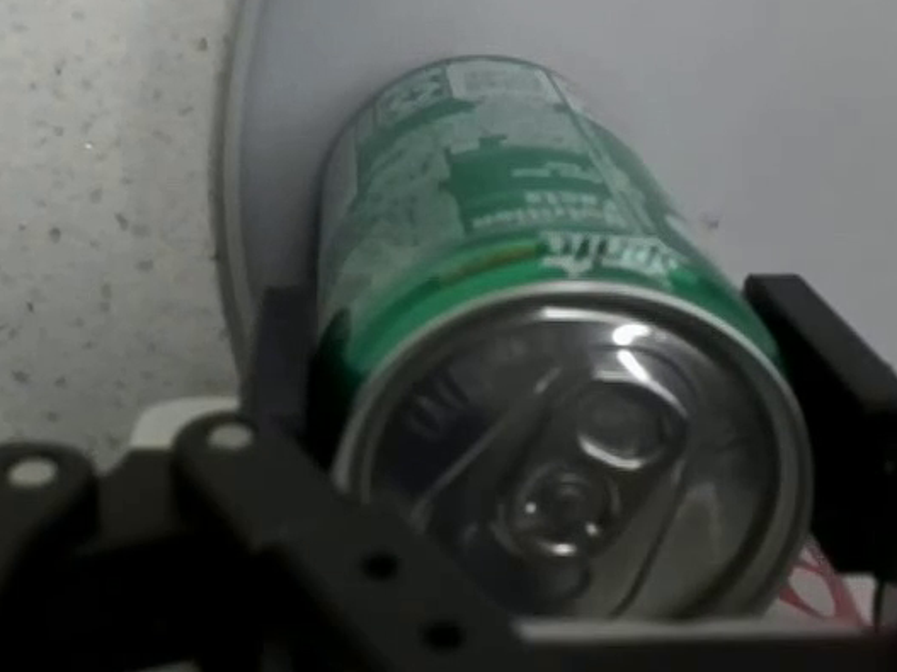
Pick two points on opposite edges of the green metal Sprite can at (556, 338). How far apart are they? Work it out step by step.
Actual size: about 5.0 cm
Endpoints: (321, 349), (764, 329)
Apparent size = sqrt((764 - 321)^2 + (349 - 329)^2) = 443 px
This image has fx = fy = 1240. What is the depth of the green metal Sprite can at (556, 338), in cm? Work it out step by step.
Distance = focal length * actual size / apparent size = 1240 * 5.0 / 443 = 14.0 cm
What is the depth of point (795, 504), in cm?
14.1
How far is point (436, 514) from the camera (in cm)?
14.2
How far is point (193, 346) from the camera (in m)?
0.256
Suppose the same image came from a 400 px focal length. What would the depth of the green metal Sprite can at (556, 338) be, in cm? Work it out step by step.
Distance = focal length * actual size / apparent size = 400 * 5.0 / 443 = 4.5 cm
